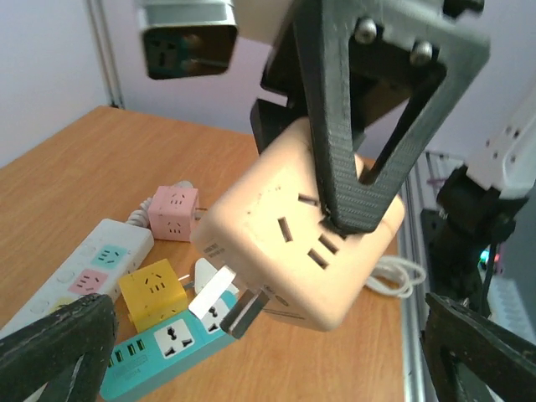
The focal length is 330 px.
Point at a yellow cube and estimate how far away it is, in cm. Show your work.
Pixel: (153, 292)
Edge pixels: (139, 268), (164, 319)
Span in pixels = sqrt((164 - 139)**2 + (319 - 268)**2) = 57 px
Actual span ~ 6.4 cm
Depth = focal length * actual span / span in pixels = 330 * 6.4 / 57 = 37.1 cm
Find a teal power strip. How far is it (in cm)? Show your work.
Pixel: (147, 360)
Edge pixels: (155, 326), (183, 371)
Span in pixels = sqrt((183 - 155)**2 + (371 - 326)**2) = 53 px
Actual span ~ 5.5 cm
Depth = focal length * actual span / span in pixels = 330 * 5.5 / 53 = 34.2 cm
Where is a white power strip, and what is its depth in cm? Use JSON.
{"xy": [114, 250], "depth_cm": 42.8}
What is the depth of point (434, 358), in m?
0.086
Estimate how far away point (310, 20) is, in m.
0.106
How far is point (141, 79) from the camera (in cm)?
79.2
